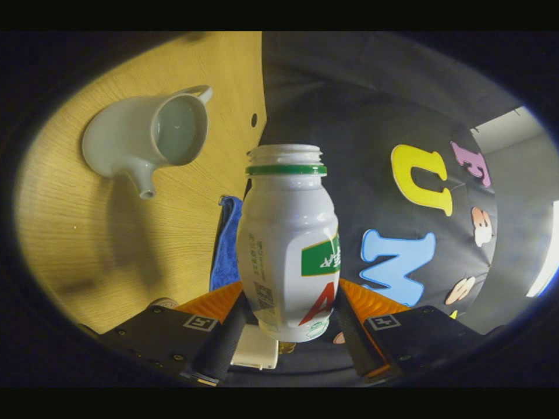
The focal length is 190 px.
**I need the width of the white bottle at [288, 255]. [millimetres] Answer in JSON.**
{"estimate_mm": 51}

